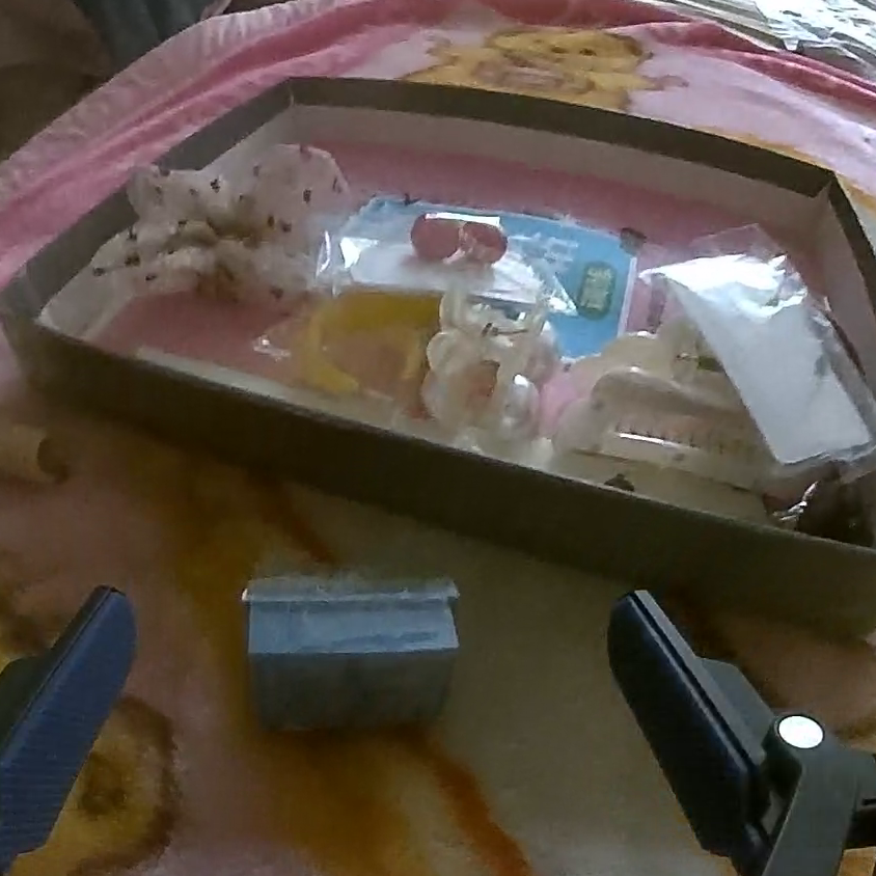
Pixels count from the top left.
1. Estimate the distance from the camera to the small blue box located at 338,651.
Around 11.5 centimetres.
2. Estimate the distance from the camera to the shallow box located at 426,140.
Around 31.6 centimetres.
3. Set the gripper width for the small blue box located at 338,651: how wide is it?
Around 3.9 centimetres.
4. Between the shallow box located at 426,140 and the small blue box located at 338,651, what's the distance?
Around 28.3 centimetres.
